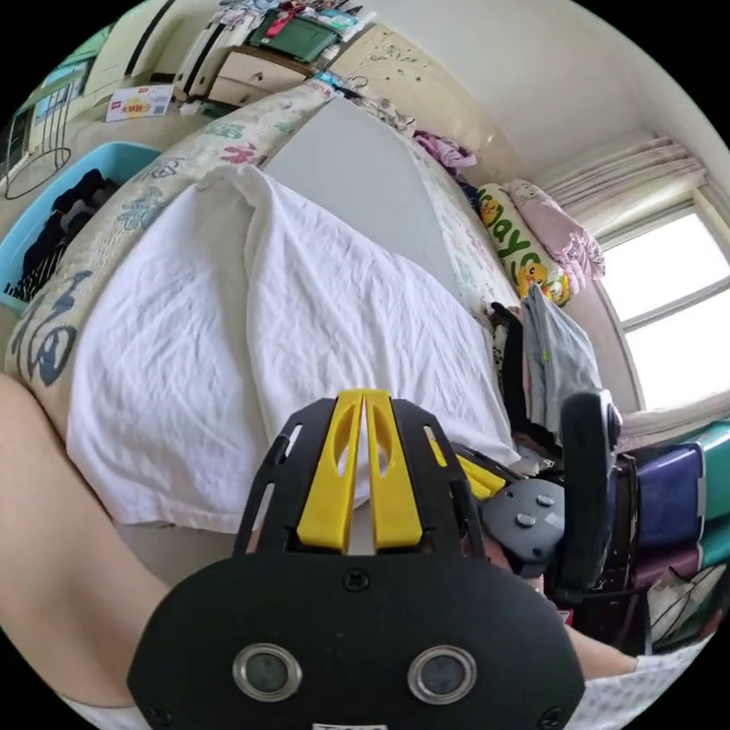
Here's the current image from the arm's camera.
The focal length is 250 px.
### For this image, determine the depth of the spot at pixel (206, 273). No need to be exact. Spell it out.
twenty-four centimetres

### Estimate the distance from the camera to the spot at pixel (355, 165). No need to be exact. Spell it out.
fifty-eight centimetres

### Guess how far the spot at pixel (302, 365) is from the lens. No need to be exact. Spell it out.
twenty-seven centimetres

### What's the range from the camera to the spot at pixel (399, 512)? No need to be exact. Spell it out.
six centimetres

